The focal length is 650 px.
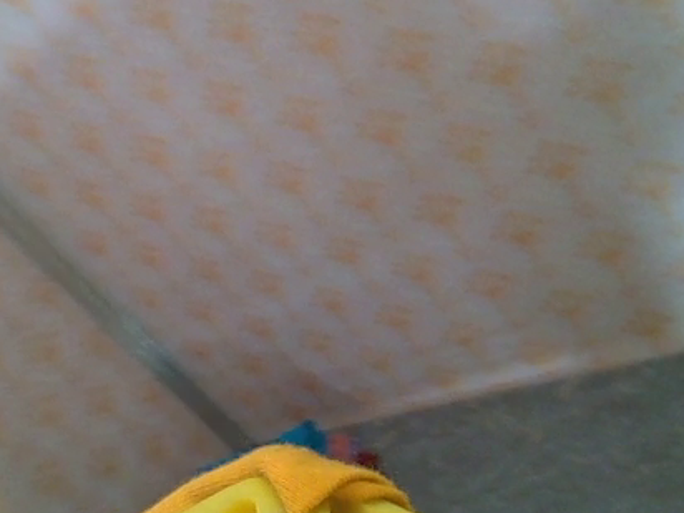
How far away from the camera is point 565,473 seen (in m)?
0.74

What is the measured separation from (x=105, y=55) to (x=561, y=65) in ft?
1.66

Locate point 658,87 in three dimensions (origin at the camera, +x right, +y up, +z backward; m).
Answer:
(0.292, 0.157, -0.620)

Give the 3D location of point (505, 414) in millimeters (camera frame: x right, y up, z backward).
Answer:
(213, -207, -863)

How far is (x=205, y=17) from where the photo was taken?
69.0 cm

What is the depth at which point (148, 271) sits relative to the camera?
38.25 inches

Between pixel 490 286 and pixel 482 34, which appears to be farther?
pixel 490 286

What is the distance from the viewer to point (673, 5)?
57.5 cm

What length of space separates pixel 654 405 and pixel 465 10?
0.48 metres

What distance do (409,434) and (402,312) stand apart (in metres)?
0.19

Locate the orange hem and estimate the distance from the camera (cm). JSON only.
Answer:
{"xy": [317, 475], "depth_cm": 8.7}

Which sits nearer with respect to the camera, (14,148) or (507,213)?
(507,213)

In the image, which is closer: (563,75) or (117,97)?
(563,75)

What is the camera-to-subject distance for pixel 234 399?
1.12 m

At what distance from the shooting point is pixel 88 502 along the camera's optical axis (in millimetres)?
915

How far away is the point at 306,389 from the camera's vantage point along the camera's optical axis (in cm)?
104.7

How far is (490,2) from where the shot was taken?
0.61 m

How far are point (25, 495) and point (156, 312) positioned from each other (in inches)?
12.76
